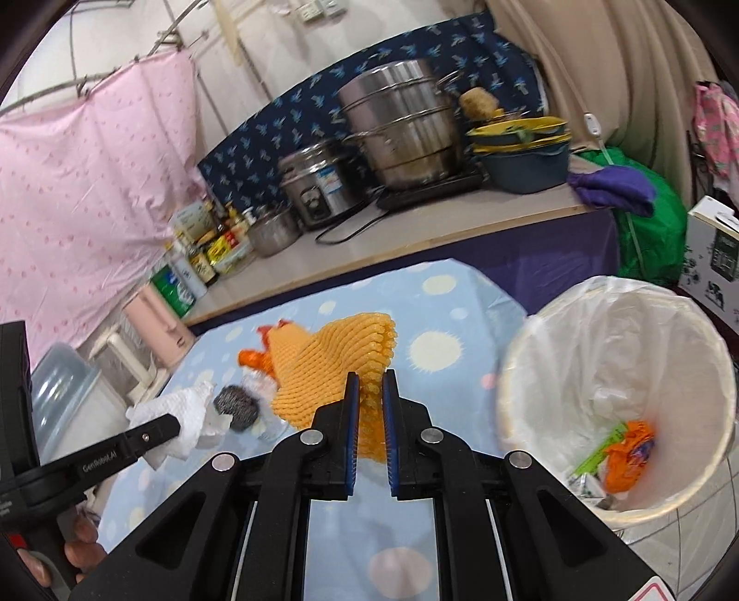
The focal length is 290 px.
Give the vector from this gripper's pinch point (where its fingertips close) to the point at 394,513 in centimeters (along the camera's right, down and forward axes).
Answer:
(1.8, 13.1, 6.5)

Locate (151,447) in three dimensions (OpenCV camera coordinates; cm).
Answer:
(-15.0, 9.3, 13.5)

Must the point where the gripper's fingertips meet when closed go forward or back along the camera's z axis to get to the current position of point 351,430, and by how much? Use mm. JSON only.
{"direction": "back", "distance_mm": 46}

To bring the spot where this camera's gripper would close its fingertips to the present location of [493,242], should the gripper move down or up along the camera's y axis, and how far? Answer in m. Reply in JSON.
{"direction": "up", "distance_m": 0.182}

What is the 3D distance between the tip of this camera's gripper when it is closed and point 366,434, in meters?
0.021

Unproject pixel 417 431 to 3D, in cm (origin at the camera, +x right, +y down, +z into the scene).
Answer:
(1.4, 3.7, 8.1)

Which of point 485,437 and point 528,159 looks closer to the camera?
point 485,437

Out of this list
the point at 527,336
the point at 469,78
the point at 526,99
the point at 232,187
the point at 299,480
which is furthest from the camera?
the point at 232,187

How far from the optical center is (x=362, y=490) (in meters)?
0.221

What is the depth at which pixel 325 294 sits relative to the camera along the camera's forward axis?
54.1 cm

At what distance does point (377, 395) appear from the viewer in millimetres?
119

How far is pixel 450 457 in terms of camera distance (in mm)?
67

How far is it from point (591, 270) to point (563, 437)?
43.2 centimetres

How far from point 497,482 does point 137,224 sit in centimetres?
124.1

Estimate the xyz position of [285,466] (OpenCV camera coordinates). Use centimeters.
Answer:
(-2.2, 4.0, 6.3)

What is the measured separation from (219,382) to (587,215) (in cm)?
82.4

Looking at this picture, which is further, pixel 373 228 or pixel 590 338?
pixel 373 228

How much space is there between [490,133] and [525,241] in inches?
9.53

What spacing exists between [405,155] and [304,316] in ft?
1.435

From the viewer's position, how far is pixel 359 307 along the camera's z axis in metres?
0.456

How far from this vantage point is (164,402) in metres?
0.174

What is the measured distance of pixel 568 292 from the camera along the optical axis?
26.0 centimetres

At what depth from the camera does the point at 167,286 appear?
2.601 ft

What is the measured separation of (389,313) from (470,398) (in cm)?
19.0

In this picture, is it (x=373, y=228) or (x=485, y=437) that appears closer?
(x=485, y=437)

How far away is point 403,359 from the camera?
332mm

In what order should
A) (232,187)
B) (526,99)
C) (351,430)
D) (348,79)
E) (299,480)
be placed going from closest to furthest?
1. (299,480)
2. (351,430)
3. (526,99)
4. (348,79)
5. (232,187)
